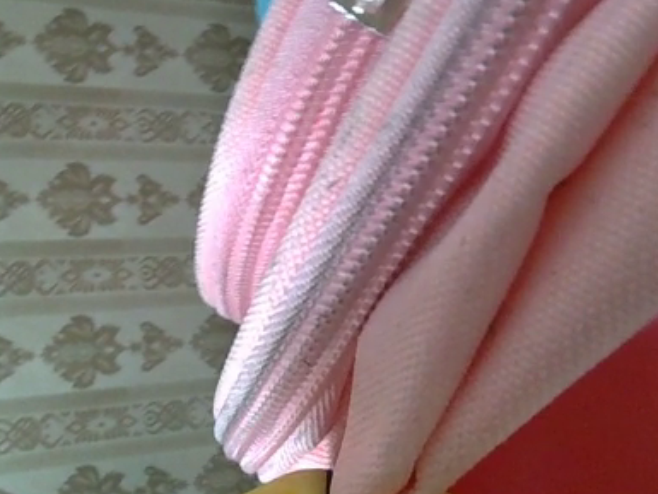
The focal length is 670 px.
The z-distance from the camera to point x=402, y=156 is 69 mm.
The camera is separated from point x=380, y=484 by 70 mm.
From the lens, point x=441, y=217 is about 71 mm away.
Taking depth into account, point x=402, y=156 and point x=380, y=484 are 34 mm apart.
